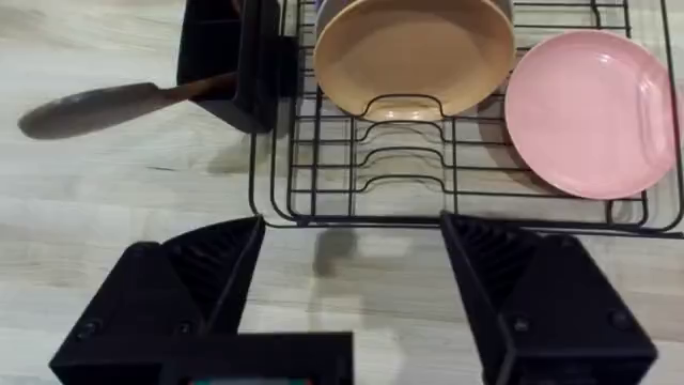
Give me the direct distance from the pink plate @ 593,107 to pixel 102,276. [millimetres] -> 555
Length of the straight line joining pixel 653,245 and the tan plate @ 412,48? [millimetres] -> 326
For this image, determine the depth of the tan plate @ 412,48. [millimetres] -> 356
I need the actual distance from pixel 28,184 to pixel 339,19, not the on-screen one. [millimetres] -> 397
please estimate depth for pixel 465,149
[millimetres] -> 430
